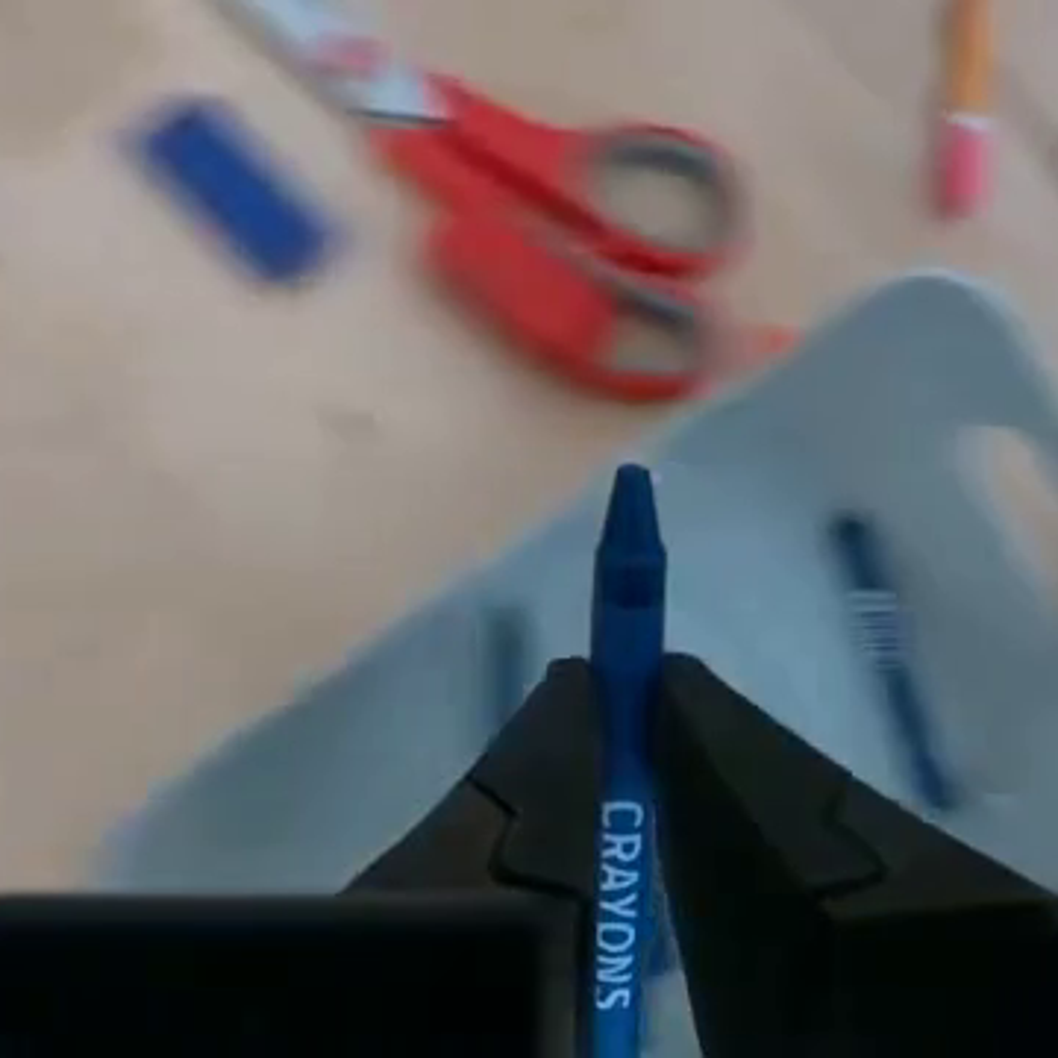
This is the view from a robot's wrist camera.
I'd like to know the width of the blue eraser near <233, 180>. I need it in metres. 0.024
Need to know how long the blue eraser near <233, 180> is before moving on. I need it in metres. 0.053
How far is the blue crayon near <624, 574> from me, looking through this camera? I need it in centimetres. 9.8
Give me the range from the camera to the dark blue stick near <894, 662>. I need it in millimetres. 262
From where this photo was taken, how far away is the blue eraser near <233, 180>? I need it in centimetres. 22.7
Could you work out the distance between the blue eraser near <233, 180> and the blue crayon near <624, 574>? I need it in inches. 6.9
